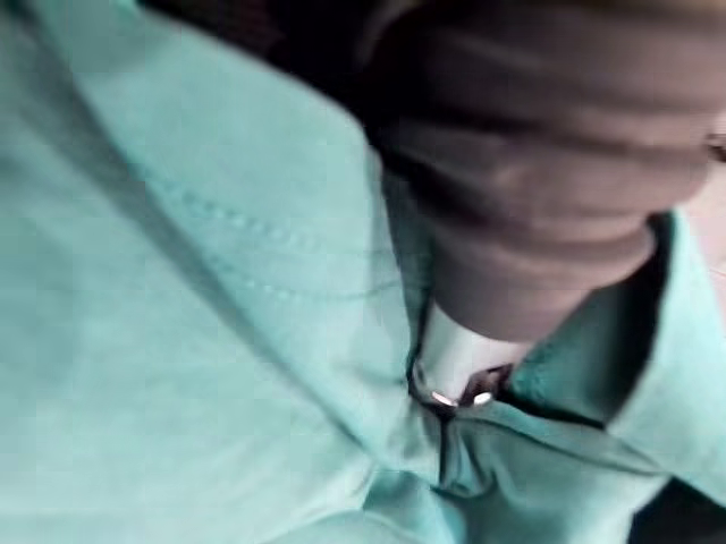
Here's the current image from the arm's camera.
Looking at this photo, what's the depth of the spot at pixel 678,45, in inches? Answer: 2.7 in
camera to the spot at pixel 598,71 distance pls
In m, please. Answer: 0.070 m
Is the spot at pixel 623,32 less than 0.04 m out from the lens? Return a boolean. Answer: false
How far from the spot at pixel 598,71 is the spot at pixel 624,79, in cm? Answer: 0.6 cm
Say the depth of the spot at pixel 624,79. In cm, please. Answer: 7.1 cm
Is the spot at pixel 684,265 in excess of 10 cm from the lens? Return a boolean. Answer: false
